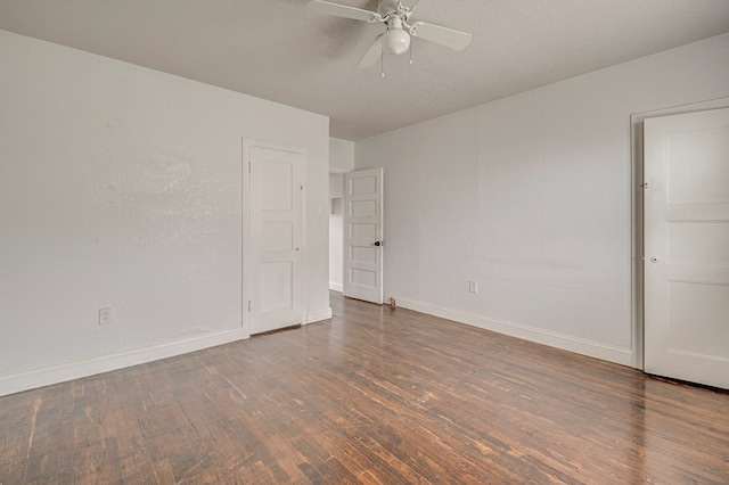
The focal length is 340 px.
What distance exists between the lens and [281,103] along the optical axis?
13.1 ft

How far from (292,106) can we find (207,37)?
5.07ft

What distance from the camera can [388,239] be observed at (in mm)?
5289

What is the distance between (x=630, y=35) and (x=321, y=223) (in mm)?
3455

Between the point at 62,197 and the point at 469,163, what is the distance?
159 inches

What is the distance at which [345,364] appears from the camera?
3033 millimetres

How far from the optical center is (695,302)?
266cm

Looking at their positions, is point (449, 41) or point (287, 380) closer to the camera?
point (449, 41)

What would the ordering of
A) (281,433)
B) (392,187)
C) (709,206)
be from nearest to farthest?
(281,433)
(709,206)
(392,187)

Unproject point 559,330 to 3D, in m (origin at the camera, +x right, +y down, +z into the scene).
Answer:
(1.97, 0.89, 3.44)

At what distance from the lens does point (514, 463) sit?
1.78 meters

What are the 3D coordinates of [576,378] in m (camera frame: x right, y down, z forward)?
(1.72, 1.10, 2.77)

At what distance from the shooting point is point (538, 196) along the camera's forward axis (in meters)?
3.60

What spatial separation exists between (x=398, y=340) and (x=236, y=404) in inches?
70.7

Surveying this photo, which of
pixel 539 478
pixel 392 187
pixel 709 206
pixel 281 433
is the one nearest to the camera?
pixel 539 478

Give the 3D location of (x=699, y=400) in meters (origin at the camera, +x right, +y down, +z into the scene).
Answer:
(2.37, 1.12, 2.42)

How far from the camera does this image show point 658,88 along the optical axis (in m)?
2.85

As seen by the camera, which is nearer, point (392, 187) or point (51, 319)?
point (51, 319)

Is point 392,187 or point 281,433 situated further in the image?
point 392,187

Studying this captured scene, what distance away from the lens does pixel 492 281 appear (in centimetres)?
402

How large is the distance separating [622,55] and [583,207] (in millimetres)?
1301

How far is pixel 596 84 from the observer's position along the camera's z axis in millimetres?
3156

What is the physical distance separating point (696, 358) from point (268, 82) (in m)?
4.37
